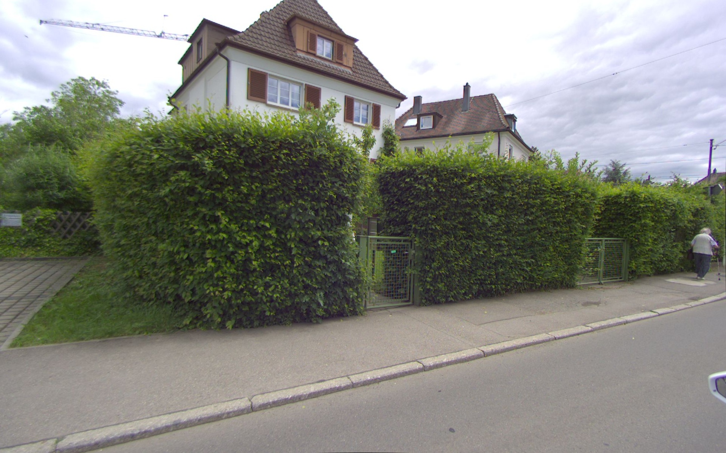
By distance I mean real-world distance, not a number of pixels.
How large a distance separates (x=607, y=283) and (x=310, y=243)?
26.8 feet

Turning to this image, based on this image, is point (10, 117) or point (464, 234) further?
point (10, 117)

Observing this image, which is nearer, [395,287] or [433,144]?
[433,144]

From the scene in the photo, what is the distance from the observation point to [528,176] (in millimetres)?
7540

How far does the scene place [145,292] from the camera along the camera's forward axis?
5350 millimetres

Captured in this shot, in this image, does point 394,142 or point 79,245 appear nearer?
point 394,142

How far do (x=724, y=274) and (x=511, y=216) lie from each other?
9802 millimetres

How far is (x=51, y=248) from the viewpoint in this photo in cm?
968

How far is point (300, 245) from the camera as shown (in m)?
5.27

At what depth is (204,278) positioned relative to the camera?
186 inches

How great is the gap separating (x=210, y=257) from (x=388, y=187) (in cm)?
345

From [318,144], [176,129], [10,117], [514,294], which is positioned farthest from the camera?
[10,117]

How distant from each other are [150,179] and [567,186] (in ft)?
26.2

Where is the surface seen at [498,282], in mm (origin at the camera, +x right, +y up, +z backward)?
(2667, -1039, -7479)

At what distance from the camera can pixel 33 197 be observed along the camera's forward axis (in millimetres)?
9813

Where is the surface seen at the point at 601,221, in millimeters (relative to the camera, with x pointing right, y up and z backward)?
(6972, 223, -10990)

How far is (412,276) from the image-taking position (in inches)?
259

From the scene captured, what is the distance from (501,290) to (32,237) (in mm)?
11588

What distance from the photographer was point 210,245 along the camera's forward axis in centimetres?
472

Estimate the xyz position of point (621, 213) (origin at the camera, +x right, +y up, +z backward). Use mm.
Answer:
(7274, 446, -10580)

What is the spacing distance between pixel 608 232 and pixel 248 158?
10710 mm

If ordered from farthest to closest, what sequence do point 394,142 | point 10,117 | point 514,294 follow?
point 10,117
point 514,294
point 394,142

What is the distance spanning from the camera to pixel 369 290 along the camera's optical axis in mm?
6619
